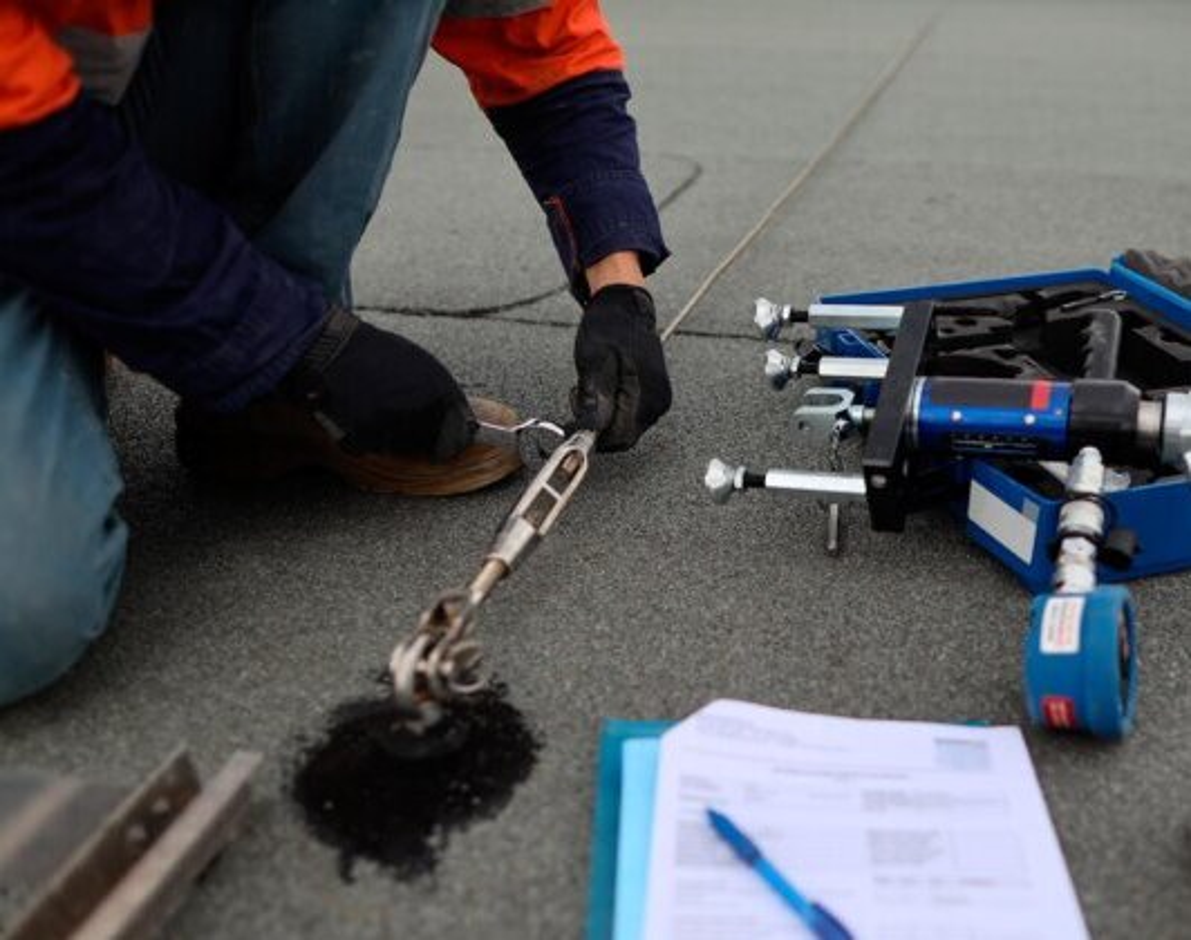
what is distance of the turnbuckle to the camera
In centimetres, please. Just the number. 133
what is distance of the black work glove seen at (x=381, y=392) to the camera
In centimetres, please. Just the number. 156
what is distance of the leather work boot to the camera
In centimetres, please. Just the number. 171
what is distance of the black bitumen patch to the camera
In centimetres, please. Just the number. 134
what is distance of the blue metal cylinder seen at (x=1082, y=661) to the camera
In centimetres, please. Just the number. 130
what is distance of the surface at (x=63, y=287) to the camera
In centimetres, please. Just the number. 145
